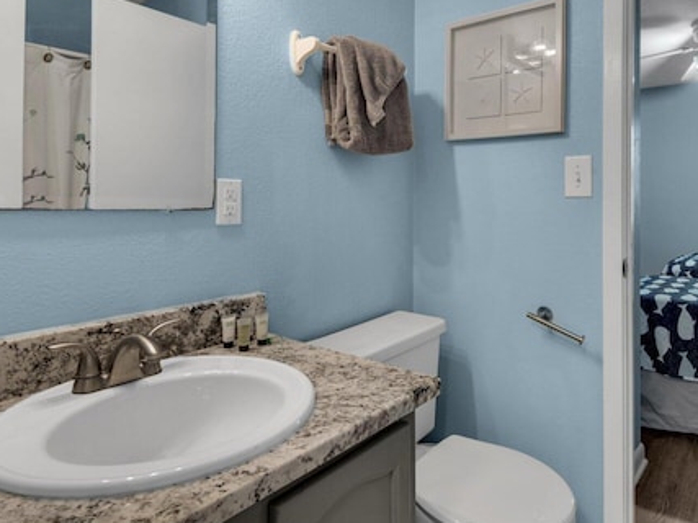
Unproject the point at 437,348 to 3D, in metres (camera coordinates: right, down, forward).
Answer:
(0.28, 0.27, 1.54)

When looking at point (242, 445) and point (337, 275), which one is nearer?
point (242, 445)

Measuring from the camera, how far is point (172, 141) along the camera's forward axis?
109cm

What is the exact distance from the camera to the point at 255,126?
1.24 meters

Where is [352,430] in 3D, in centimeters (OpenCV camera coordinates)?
(1, 24, 71)

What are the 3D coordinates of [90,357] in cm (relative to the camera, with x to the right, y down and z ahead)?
(-42, 16, 87)

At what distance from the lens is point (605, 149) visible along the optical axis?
1302mm

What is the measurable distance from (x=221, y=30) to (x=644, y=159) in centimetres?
495

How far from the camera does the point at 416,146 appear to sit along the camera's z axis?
1.73 metres

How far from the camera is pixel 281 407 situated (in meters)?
0.79

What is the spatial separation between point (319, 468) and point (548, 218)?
41.4 inches

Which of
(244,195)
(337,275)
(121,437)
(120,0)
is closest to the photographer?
(121,437)

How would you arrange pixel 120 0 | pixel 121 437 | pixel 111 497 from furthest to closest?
pixel 120 0 > pixel 121 437 > pixel 111 497

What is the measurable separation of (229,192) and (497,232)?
840 millimetres

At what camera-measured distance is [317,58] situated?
4.49 ft

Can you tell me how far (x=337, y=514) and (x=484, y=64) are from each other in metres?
1.35

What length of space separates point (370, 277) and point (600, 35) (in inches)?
37.6

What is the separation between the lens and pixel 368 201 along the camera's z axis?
1.57 meters

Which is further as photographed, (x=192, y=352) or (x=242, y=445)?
(x=192, y=352)

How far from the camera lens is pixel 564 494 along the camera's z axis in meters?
1.16

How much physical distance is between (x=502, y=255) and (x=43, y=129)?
1222 millimetres

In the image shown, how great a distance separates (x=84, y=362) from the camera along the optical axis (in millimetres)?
864

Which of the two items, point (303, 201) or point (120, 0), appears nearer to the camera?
point (120, 0)
